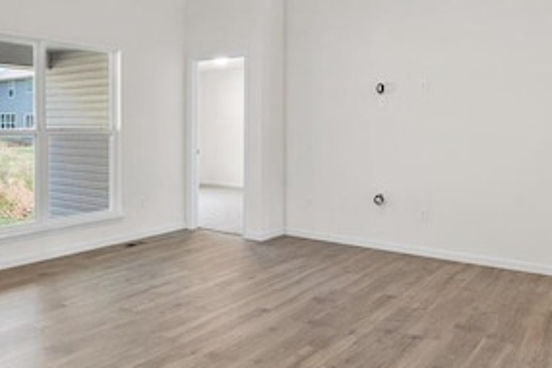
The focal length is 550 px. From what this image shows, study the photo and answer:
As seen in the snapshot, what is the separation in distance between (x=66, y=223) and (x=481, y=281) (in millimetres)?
3815

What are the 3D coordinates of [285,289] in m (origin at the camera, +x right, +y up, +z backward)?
(0.05, -0.82, -4.51)

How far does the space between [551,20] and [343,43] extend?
1939mm

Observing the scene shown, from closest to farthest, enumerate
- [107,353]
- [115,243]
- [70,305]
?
[107,353]
[70,305]
[115,243]

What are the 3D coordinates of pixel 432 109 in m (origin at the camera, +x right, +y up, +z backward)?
(1.52, 0.76, -5.57)

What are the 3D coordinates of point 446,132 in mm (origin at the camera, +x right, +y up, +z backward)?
(1631, 524, -5527)

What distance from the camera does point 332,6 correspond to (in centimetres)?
598

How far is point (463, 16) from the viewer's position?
5.32 metres

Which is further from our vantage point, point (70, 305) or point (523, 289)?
point (523, 289)

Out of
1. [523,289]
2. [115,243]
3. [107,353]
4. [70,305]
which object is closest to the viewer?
[107,353]

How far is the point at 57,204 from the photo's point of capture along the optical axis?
5348 millimetres

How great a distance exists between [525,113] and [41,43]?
453cm

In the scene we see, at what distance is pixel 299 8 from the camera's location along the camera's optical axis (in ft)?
20.3

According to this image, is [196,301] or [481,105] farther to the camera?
[481,105]

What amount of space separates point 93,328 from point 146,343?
1.43ft

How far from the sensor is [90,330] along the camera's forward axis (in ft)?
11.4

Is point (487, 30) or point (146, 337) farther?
point (487, 30)

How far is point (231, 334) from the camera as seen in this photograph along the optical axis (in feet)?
11.6

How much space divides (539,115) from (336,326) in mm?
2825

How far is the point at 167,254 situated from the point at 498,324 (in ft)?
9.77

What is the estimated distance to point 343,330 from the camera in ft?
12.1

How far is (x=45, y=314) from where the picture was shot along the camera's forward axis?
3700mm

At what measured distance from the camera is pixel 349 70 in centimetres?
595
